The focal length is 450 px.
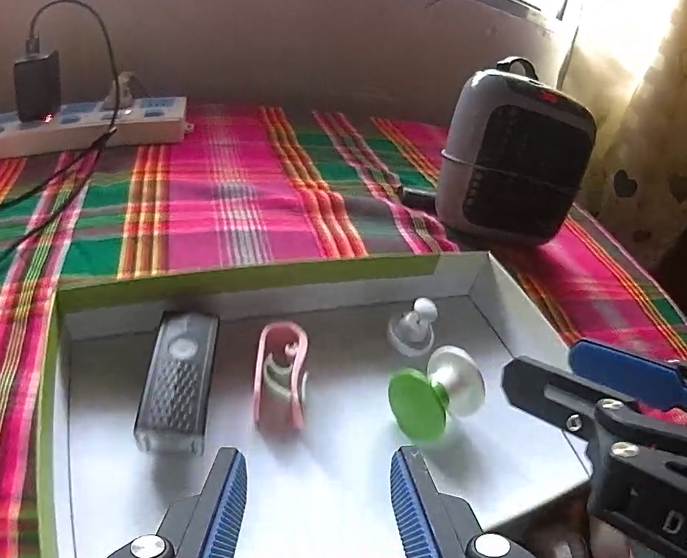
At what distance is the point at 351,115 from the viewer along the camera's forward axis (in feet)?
1.786

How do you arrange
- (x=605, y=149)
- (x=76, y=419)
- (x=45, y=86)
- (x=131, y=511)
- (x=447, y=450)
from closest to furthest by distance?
1. (x=131, y=511)
2. (x=76, y=419)
3. (x=447, y=450)
4. (x=45, y=86)
5. (x=605, y=149)

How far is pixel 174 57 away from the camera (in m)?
0.478

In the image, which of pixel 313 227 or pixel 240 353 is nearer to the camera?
pixel 240 353

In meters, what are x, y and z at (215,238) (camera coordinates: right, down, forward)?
(-0.080, -0.026, 0.278)

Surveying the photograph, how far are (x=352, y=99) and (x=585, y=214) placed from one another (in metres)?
0.334

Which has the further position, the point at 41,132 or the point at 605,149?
the point at 605,149

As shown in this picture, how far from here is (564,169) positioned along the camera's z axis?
313 millimetres

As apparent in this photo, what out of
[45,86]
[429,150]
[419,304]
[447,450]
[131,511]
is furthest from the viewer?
[429,150]

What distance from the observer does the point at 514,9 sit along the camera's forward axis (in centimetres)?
58.1

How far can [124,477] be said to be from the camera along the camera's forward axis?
0.482ft

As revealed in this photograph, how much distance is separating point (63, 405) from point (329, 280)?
0.462 ft

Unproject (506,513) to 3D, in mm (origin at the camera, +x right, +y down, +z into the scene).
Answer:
(73, 100, 170)

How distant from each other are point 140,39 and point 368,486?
1.741 ft

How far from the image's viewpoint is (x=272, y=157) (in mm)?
397

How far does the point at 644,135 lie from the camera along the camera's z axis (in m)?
0.630

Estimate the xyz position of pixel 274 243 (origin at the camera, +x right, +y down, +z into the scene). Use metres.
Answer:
(-0.044, -0.023, 0.287)

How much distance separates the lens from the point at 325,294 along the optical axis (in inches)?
9.30

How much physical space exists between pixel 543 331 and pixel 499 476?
0.083 metres

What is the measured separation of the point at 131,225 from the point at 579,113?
32.9cm

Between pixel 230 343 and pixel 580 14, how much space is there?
0.727 metres

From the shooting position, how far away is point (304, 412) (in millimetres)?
191

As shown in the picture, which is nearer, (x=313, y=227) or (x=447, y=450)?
(x=447, y=450)
